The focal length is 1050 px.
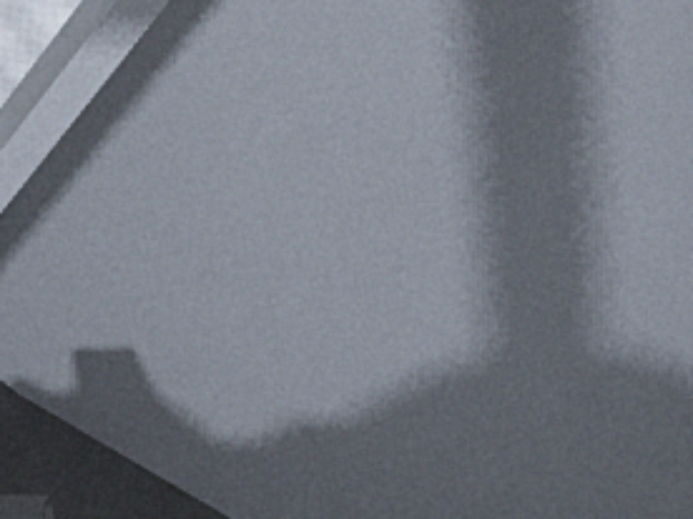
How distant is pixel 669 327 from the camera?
0.552 feet

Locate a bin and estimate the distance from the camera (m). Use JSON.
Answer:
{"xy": [603, 297], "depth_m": 0.165}

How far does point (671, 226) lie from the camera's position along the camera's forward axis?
6.25 inches

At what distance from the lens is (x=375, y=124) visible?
0.487 feet

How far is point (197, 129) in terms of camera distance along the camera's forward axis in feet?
0.48
